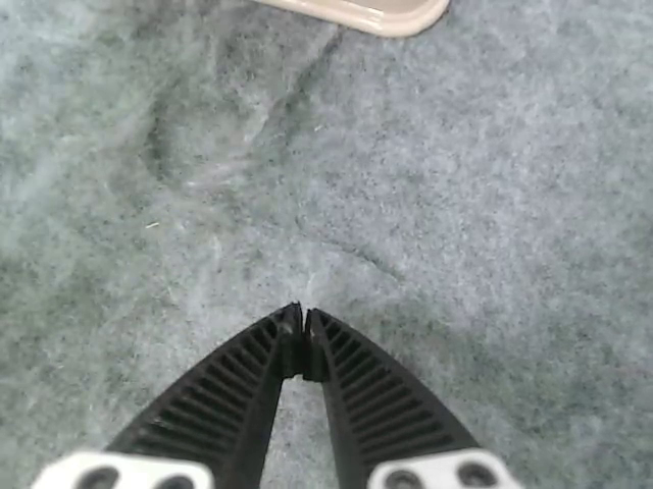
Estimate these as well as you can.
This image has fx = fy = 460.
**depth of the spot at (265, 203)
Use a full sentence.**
The depth of the spot at (265, 203) is 150 millimetres.

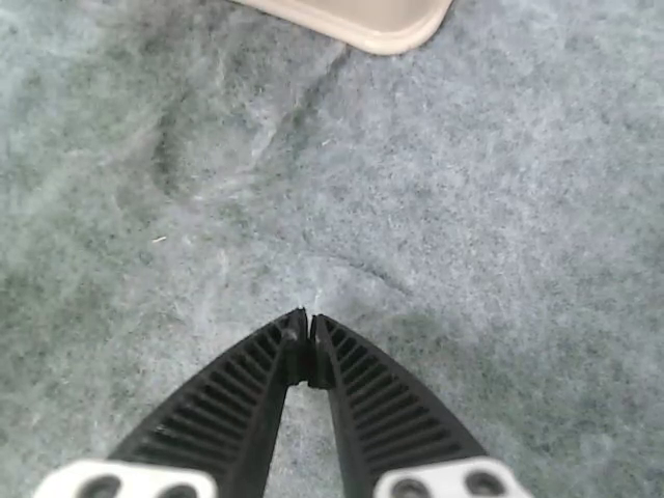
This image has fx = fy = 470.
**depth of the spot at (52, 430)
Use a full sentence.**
The depth of the spot at (52, 430) is 145 millimetres.

